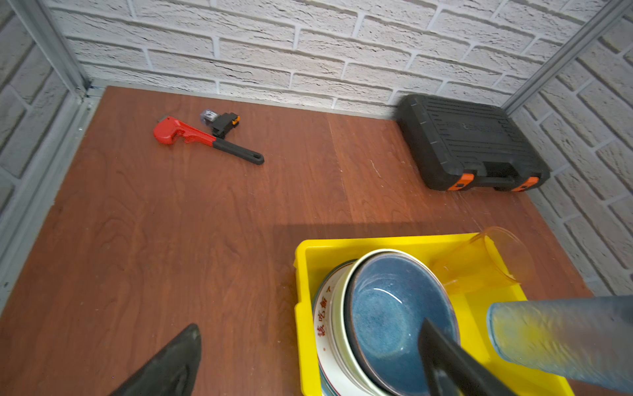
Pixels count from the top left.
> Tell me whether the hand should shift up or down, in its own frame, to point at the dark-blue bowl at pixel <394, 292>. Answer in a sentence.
To aim directly at the dark-blue bowl at pixel <394, 292>, the end effector must shift, in its own frame, down.
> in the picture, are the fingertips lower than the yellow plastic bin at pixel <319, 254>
Yes.
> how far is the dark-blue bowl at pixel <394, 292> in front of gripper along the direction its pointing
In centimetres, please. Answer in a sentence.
The remaining forward travel before the fingers are even with the dark-blue bowl at pixel <394, 292> is 17.4 centimetres.
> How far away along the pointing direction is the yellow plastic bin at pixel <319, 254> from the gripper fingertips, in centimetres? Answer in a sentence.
Counting only the direction the gripper points, the yellow plastic bin at pixel <319, 254> is ahead of the jaw tips by 20.8 centimetres.
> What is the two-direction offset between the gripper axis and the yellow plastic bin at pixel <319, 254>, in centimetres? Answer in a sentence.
Aligning the claw with the yellow plastic bin at pixel <319, 254> in the tool frame takes 1.7 centimetres right and 12.4 centimetres down.
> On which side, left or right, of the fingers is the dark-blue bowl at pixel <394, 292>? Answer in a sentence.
Measured against the claw, the dark-blue bowl at pixel <394, 292> lies right.
